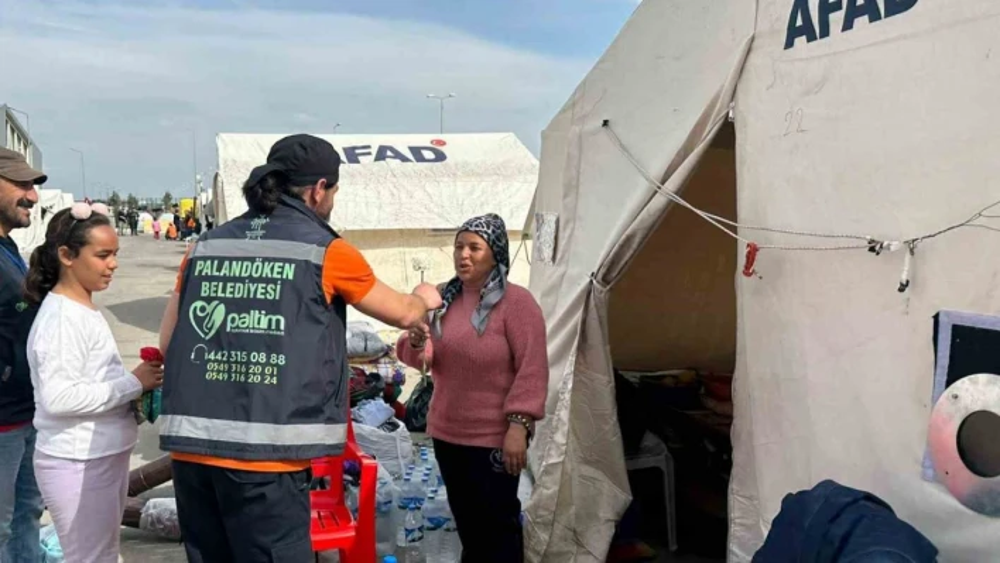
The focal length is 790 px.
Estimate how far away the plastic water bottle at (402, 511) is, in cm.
444.5
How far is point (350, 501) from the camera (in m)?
4.277
